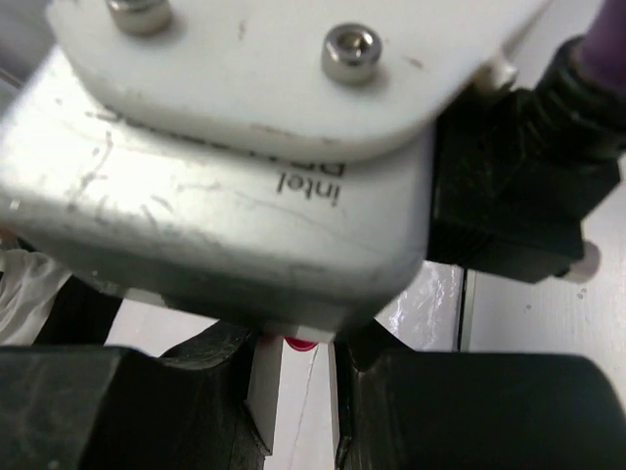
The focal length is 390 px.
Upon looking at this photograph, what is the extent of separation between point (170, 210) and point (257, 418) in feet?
0.117

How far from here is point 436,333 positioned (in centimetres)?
34.4

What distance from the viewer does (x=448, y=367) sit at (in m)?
0.033

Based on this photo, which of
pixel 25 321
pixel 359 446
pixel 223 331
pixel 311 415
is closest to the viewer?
pixel 359 446

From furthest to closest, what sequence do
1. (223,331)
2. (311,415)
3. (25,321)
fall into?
(25,321), (223,331), (311,415)

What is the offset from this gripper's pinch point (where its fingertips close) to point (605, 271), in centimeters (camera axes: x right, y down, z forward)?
(22.6, 1.2, 14.5)

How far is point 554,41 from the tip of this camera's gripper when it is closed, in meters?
0.428

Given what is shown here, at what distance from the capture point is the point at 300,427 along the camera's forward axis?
6.0 cm

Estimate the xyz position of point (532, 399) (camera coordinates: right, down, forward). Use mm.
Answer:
(18, 14, 32)

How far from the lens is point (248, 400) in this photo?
0.163 feet

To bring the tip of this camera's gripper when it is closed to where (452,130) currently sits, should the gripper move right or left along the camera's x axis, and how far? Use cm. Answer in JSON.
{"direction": "right", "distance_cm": 2.2}

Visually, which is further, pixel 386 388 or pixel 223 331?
pixel 223 331

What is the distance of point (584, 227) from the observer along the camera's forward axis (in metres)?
0.317

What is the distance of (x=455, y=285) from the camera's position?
0.355 meters

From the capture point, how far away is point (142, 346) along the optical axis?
596 millimetres

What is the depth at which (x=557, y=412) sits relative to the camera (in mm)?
32

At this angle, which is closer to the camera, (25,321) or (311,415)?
(311,415)

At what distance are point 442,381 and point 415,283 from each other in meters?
0.354

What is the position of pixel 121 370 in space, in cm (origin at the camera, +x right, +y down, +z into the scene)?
(-1.7, 1.2, 3.3)

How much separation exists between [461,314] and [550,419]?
337 mm

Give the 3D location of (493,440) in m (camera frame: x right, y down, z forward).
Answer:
(0.013, 0.016, 0.029)

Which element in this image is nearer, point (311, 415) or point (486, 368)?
point (486, 368)

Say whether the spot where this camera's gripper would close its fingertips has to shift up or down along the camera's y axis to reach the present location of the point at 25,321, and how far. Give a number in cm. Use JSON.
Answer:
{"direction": "down", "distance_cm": 18.6}

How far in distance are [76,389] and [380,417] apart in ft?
0.083

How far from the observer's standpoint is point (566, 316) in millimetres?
296
